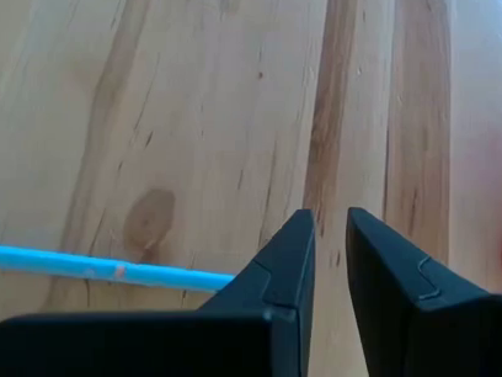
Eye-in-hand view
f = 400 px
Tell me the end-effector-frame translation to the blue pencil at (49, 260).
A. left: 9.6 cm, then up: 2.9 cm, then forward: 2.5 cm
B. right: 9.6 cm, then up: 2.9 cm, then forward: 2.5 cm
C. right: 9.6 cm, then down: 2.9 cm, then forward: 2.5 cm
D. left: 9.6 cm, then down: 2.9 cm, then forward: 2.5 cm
D
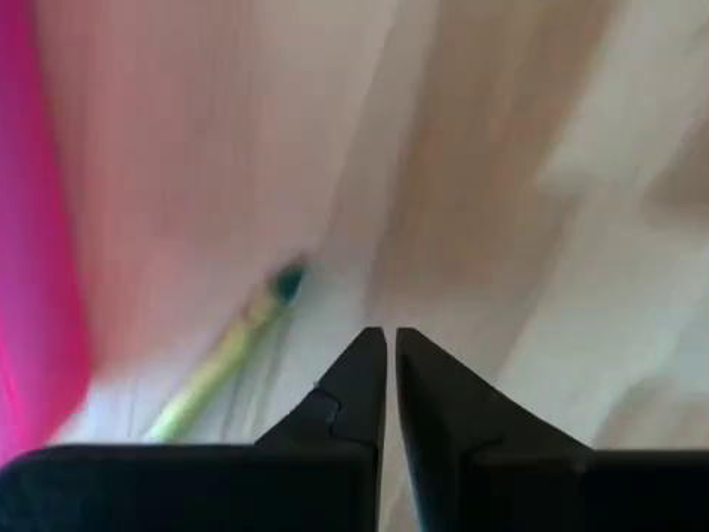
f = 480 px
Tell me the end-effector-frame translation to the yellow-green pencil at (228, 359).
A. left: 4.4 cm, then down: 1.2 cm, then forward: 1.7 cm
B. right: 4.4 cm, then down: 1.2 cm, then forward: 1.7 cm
A
